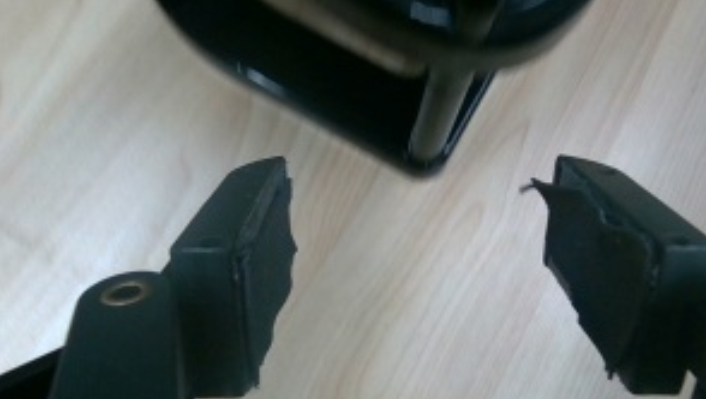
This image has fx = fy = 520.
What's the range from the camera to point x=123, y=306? ~7.2cm.
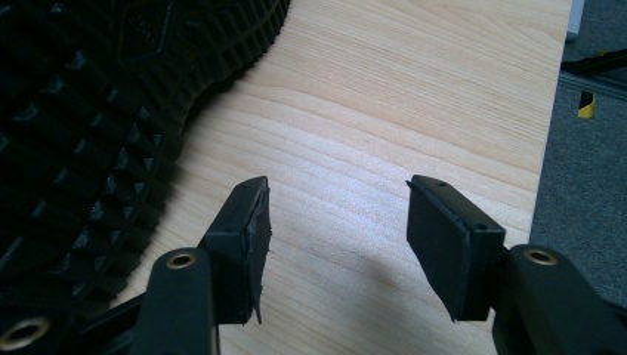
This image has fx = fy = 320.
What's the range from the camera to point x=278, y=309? ~11.6cm.
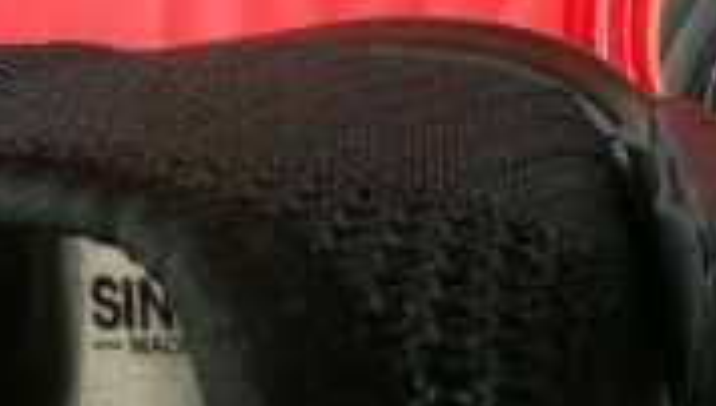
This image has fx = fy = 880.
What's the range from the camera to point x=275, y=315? ~7.3cm.
